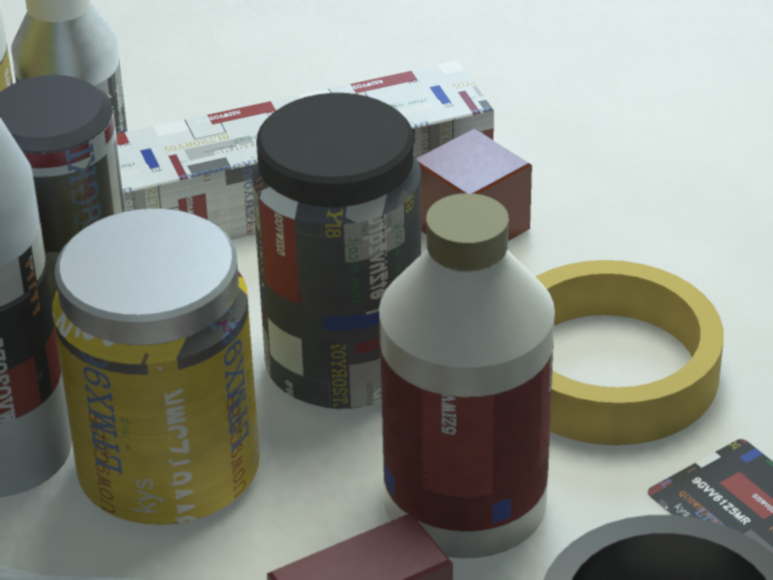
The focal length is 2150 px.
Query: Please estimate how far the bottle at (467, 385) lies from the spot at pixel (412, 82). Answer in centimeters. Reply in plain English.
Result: 28.3 centimeters or so.
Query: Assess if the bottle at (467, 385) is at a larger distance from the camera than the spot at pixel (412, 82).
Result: No
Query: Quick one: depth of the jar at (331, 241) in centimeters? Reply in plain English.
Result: 85.4 centimeters or so.
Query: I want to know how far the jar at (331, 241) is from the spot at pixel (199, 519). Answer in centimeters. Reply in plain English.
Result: Around 12.5 centimeters, point to point.
